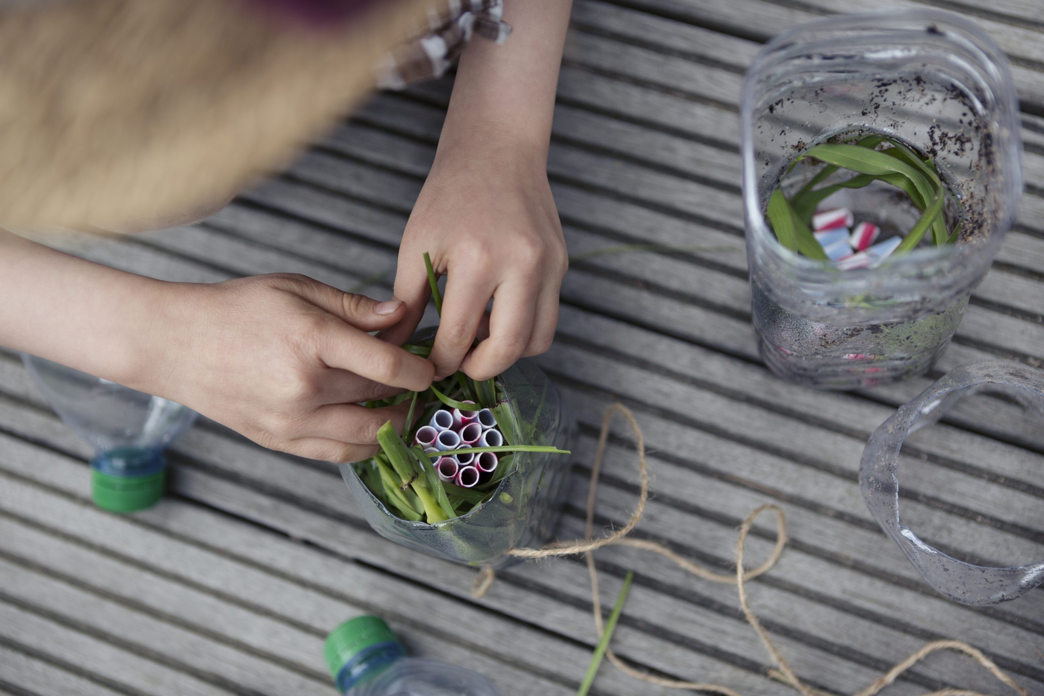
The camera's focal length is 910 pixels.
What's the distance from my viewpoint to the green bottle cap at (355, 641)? 352 millimeters
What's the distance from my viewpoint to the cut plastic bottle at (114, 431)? 405 millimeters
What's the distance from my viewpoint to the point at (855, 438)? 361 millimeters
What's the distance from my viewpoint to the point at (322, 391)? 287 millimeters
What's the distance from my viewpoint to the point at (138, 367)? 299 millimeters
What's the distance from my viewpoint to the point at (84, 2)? 219 millimeters
